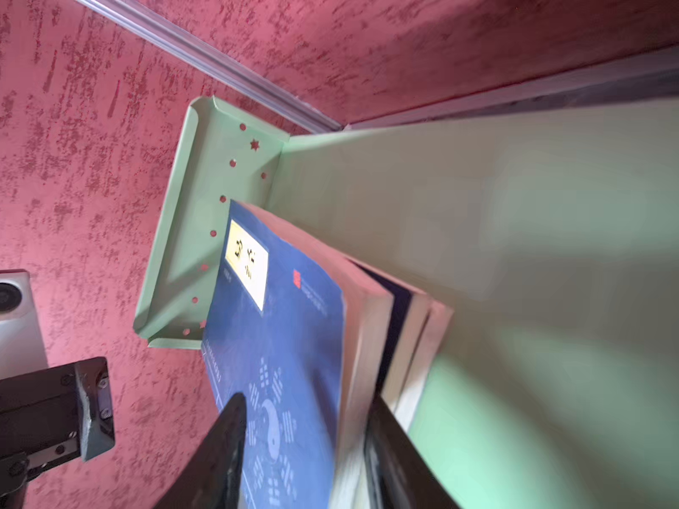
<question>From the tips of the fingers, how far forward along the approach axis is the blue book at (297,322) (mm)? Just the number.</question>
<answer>30</answer>
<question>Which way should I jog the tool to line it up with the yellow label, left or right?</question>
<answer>left</answer>
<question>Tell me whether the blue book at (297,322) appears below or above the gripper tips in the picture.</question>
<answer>above</answer>
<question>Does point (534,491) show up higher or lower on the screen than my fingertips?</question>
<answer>lower</answer>
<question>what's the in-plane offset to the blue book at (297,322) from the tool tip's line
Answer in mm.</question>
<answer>left 2 / up 10</answer>
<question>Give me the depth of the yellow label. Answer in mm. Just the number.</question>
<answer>187</answer>
